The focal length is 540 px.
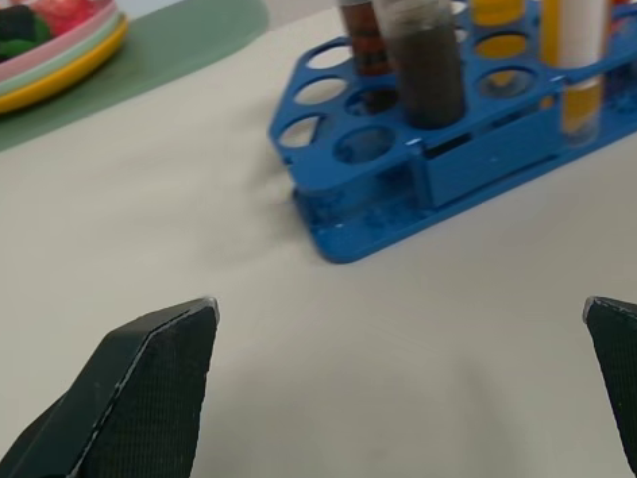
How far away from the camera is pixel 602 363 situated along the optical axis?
92 millimetres

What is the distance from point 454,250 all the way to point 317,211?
2.73 inches

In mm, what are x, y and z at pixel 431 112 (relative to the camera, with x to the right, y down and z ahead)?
(47, -52, 222)

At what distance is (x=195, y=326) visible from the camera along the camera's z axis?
9.1 cm

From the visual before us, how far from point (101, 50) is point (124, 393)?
20.29 inches

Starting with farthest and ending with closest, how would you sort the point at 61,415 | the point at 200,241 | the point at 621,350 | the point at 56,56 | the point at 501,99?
the point at 56,56 > the point at 200,241 > the point at 501,99 > the point at 621,350 > the point at 61,415

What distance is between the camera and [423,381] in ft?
0.601

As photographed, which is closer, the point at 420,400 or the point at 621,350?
the point at 621,350

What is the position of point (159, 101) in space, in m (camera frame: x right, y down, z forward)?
(-0.127, -0.111, 0.450)

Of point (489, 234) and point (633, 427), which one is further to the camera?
point (489, 234)

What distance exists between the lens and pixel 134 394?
0.068m

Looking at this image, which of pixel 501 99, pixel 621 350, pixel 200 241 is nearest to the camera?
pixel 621 350

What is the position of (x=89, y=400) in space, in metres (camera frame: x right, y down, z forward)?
(-0.027, 0.019, 0.065)

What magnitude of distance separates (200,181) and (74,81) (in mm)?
258

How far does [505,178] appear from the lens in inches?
9.80

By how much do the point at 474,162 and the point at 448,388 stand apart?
10.7cm

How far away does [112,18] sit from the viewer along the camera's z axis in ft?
1.756

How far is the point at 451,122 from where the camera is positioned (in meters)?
0.225

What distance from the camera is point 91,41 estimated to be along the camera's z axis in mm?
503

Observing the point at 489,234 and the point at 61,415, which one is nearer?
the point at 61,415

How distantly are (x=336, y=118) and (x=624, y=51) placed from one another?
12.8 centimetres

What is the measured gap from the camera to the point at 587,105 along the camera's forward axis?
0.783 feet

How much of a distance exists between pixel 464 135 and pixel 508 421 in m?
0.124
